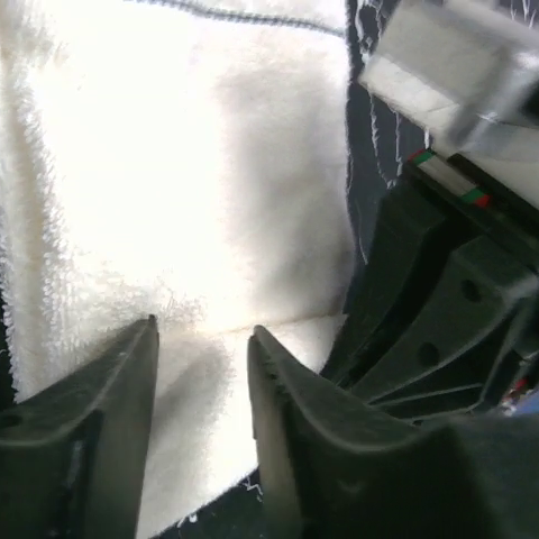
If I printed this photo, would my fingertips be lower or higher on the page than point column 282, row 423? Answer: higher
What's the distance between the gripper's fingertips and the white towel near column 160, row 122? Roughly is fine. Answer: 6 cm
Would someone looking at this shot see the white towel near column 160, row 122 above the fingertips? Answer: yes
